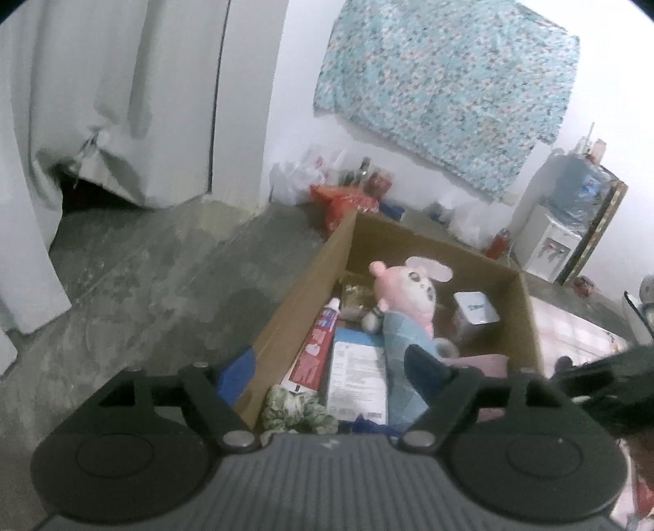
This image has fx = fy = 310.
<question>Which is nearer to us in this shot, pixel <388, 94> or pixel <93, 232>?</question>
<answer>Pretty sure it's pixel <93, 232>.</answer>
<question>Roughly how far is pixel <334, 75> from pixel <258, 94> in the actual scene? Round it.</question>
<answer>They're about 64 centimeters apart.</answer>
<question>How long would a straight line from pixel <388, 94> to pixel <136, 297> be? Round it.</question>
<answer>I'd say 162 centimeters.</answer>
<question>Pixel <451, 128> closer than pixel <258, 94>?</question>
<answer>No.</answer>
